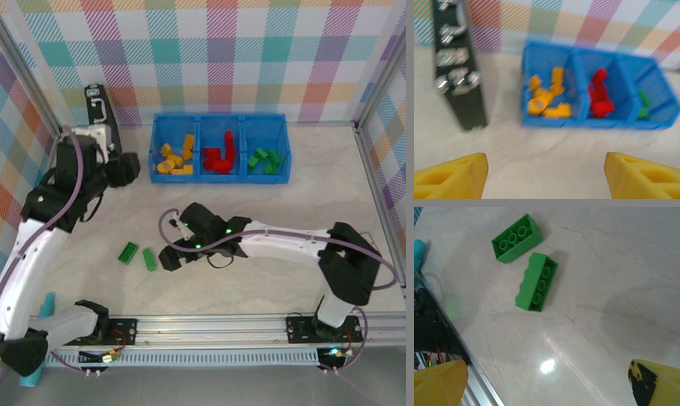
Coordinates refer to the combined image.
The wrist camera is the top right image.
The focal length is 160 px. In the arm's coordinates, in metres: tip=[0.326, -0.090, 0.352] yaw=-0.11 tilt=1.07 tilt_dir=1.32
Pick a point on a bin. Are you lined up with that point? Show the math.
Bin: pixel (551, 122)
Spot straight below the gripper: (510, 198)
Offset right in the image ~ 0.082 m
Offset up in the image ~ 0.167 m
Image right, in the arm's axes = (cos(yaw), sin(yaw)) = (cos(-0.11), sin(-0.11)) = (0.994, -0.110)
Image up, in the arm's axes = (-sin(yaw), cos(yaw)) = (0.110, 0.994)
Move = offset right * image right + offset up * image up = 0.082 * (0.994, -0.110) + 0.167 * (0.110, 0.994) = (0.100, 0.157) m
Goal = tip + move = (0.326, -0.090) + (0.100, 0.157) = (0.426, 0.067) m
Distance to move = sqrt(0.100**2 + 0.157**2) = 0.186 m
Lined up (within 0.02 m)? 0.186 >= 0.02, so no
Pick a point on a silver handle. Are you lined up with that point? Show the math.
Silver handle: pixel (460, 83)
Spot straight below the gripper: (510, 198)
Offset right in the image ~ -0.102 m
Offset up in the image ~ 0.137 m
Image right, in the arm's axes = (cos(yaw), sin(yaw)) = (cos(-0.11), sin(-0.11)) = (0.994, -0.110)
Image up, in the arm's axes = (-sin(yaw), cos(yaw)) = (0.110, 0.994)
Move = offset right * image right + offset up * image up = -0.102 * (0.994, -0.110) + 0.137 * (0.110, 0.994) = (-0.086, 0.147) m
Goal = tip + move = (0.326, -0.090) + (-0.086, 0.147) = (0.240, 0.057) m
Distance to move = sqrt((-0.086)**2 + 0.147**2) = 0.170 m
Lined up (within 0.02 m)? 0.170 >= 0.02, so no
